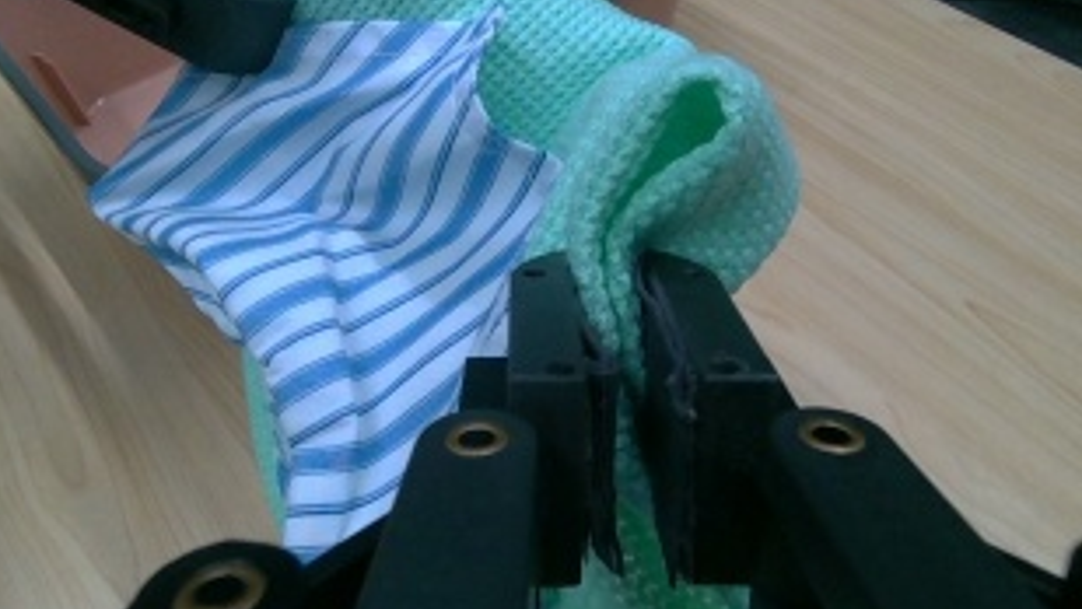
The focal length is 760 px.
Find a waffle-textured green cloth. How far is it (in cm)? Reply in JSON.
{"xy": [653, 117], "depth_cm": 9.6}
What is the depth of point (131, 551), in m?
0.238
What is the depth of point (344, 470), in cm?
10.6
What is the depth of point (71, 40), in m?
0.339
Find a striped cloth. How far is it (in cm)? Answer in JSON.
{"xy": [316, 183], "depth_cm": 14.7}
